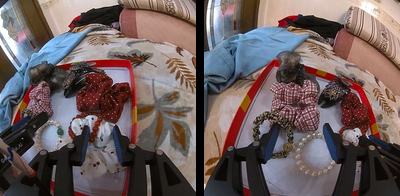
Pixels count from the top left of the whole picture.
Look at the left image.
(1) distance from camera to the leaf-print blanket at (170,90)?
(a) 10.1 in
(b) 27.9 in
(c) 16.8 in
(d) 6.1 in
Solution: (d) 6.1 in
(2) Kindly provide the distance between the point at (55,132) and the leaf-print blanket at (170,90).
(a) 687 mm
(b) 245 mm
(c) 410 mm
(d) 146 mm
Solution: (b) 245 mm
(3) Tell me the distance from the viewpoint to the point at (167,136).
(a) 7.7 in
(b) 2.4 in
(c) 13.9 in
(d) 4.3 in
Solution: (d) 4.3 in
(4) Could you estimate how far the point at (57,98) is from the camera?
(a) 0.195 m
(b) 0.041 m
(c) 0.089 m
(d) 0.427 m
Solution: (a) 0.195 m
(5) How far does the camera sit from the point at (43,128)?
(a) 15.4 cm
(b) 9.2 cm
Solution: (a) 15.4 cm
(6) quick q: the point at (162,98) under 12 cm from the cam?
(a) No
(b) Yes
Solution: (a) No
